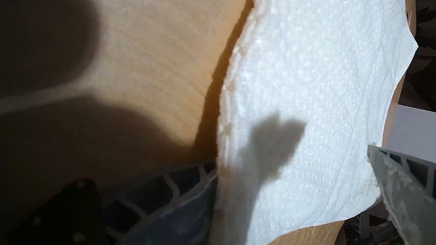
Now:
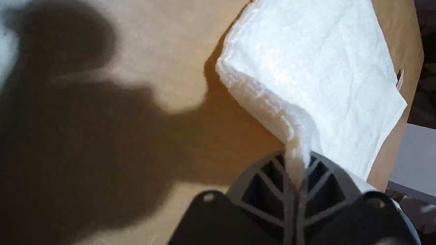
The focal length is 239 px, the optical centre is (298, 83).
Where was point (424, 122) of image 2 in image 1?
[405, 104]
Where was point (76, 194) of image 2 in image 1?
out of view
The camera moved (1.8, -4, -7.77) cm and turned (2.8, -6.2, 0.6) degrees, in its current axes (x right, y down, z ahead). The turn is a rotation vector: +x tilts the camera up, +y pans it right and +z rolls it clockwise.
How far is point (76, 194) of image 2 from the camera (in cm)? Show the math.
In image 1: out of view, so can't triangulate
Estimated depth ≈ 9.6 cm
